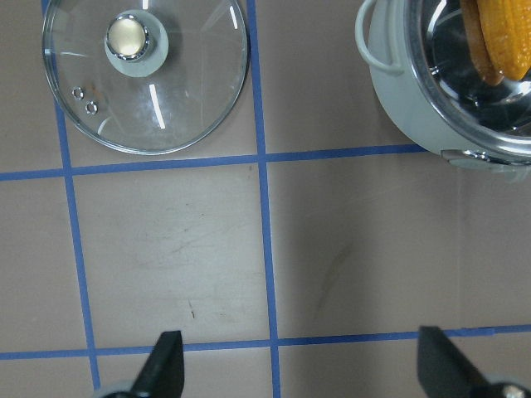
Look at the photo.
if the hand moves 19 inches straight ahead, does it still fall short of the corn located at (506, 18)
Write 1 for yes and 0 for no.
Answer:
0
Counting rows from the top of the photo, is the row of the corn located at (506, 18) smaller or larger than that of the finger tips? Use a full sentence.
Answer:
The row number is smaller for the corn located at (506, 18).
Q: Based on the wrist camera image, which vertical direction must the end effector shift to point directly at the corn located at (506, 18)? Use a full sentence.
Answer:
In image space, the end effector points at the corn located at (506, 18) after moving up.
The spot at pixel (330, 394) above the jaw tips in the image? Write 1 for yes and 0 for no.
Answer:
0.
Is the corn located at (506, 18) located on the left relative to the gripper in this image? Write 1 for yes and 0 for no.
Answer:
0
